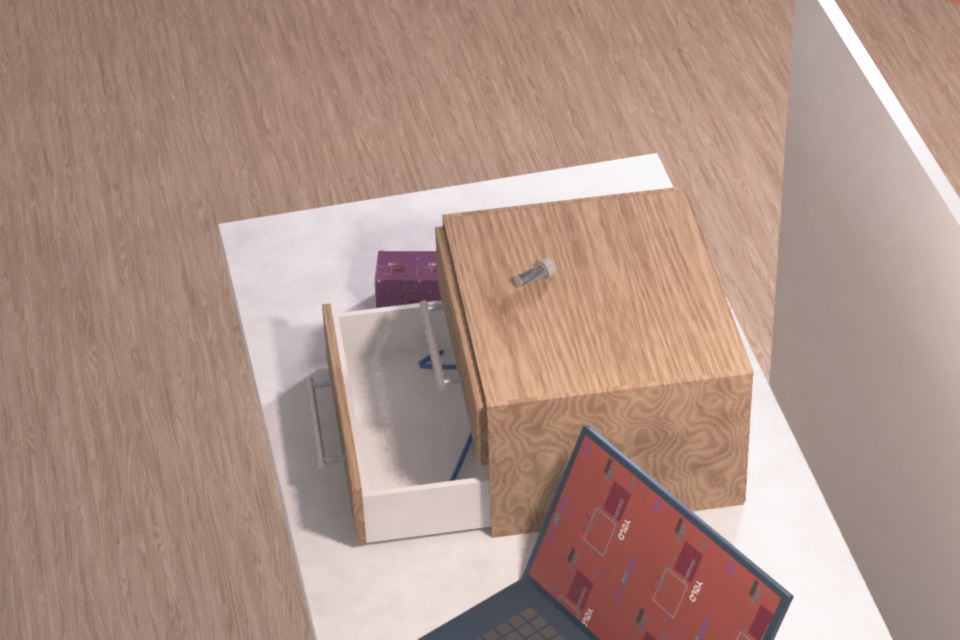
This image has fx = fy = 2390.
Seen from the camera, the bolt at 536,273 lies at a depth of 2.99 meters.
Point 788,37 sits 5.16 meters from the camera.
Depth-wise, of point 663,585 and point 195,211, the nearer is point 663,585.
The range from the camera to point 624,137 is 4.90 meters.
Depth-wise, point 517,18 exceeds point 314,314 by 1.94 meters.
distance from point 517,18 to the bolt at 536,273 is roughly 2.34 meters
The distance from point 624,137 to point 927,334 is 1.82 meters.
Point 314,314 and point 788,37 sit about 2.14 meters from each other.
